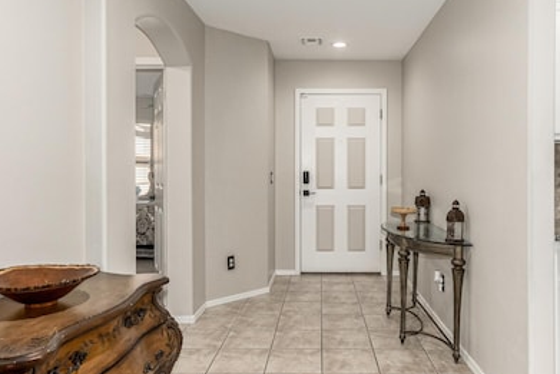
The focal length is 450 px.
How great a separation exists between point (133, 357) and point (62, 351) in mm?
374

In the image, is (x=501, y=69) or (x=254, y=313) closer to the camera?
(x=501, y=69)

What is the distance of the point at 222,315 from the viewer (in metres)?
3.92

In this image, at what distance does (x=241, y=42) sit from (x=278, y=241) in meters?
2.25

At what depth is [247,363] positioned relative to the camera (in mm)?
2962

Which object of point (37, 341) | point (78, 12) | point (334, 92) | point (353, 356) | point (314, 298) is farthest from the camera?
point (334, 92)

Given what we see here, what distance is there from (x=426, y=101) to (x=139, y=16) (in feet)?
8.24

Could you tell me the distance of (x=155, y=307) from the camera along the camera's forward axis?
1793 mm

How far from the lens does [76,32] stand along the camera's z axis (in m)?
2.12

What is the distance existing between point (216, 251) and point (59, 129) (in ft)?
7.73

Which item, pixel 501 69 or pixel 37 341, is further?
pixel 501 69

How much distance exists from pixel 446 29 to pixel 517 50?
1.35m

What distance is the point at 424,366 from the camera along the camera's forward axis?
9.28ft

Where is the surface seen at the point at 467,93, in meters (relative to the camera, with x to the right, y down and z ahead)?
(1.21, -0.60, 2.80)

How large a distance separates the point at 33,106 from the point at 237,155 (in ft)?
8.33

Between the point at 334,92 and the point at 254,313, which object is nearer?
the point at 254,313

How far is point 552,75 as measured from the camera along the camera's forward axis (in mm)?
1900

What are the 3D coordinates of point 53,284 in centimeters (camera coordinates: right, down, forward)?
(-63, 27, 135)

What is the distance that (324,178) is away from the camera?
524 centimetres

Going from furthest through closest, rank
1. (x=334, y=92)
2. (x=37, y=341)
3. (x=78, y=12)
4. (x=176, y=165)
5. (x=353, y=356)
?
(x=334, y=92), (x=176, y=165), (x=353, y=356), (x=78, y=12), (x=37, y=341)

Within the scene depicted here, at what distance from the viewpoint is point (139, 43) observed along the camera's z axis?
419 cm

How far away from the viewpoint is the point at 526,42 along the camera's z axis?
6.39ft

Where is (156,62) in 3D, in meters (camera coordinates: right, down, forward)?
(-1.05, -1.08, 4.02)
